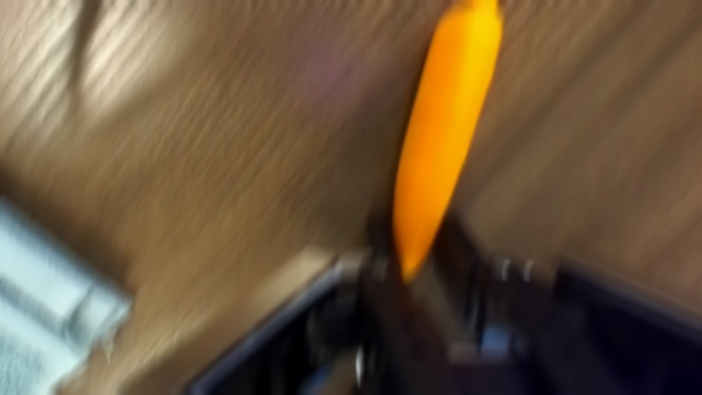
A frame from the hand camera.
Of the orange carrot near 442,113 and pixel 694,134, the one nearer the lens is the orange carrot near 442,113.
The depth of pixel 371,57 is 16.2 centimeters.
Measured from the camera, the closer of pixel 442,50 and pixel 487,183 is pixel 442,50.
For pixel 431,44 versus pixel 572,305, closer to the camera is pixel 572,305.
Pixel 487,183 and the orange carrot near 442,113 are 4.6 centimeters apart.
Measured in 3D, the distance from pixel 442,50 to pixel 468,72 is 1.1 centimeters.
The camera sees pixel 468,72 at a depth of 14.8 centimeters.
